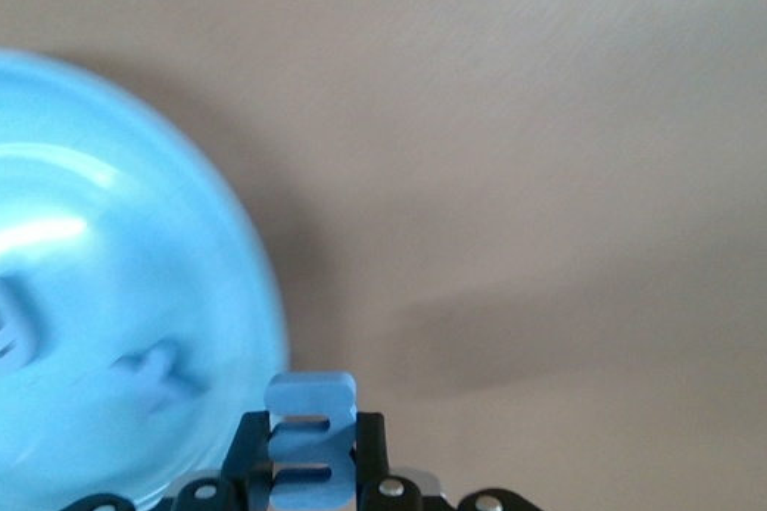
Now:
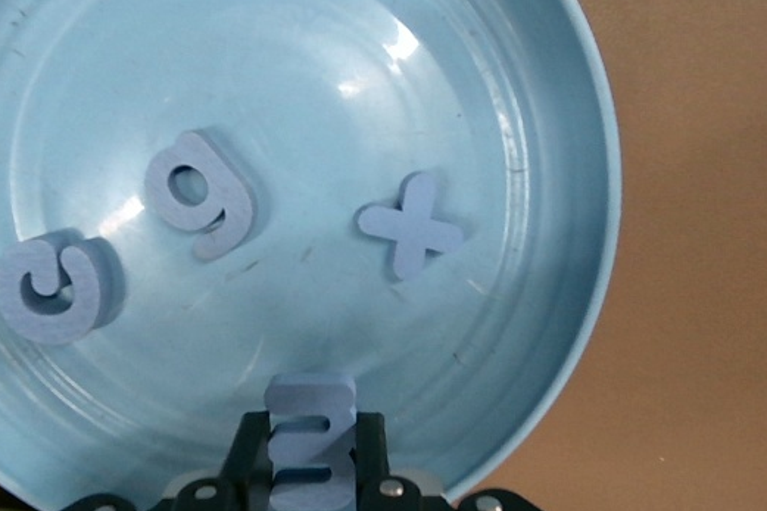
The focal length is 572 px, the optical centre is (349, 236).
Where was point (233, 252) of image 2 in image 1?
[20, 370]
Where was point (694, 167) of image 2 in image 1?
[384, 376]
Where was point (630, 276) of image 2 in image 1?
hidden
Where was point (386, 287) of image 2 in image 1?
[130, 419]
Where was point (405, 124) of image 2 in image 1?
[158, 304]
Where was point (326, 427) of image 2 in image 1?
moved
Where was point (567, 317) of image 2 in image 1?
hidden
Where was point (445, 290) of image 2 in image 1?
[173, 431]
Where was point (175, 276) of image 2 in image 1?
out of view
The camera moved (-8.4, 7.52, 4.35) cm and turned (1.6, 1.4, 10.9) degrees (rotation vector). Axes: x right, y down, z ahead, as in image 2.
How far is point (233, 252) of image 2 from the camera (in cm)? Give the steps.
Match in image 1: (20, 370)
Lens distortion: small
Corrected for the turn = (20, 370) rotated by (-1.6, -1.4, -10.9) degrees = (32, 452)
Disparity in x = 32 - 233 = -201 px
Pixels from centre = 32 - 349 = -317 px
Depth = (focal length * move right - pixels from centre * move ahead) / disparity = (572 * (-8.4) - (-317) * 4.35) / (-201) = (-4804.8 - (-1378.95)) / (-201) = -3425.85 / (-201) = 17.0 cm
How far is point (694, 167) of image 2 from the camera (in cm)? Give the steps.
Match in image 1: (384, 376)
Lens distortion: small
Corrected for the turn = (384, 376) rotated by (-1.6, -1.4, -10.9) degrees = (398, 385)
Disparity in x = 398 - 694 = -296 px
Pixels from centre = 398 - 349 = 49 px
Depth = (focal length * move right - pixels from centre * move ahead) / disparity = (572 * (-8.4) - 49 * 4.35) / (-296) = (-4804.8 - 213.15) / (-296) = -5017.95 / (-296) = 17.0 cm
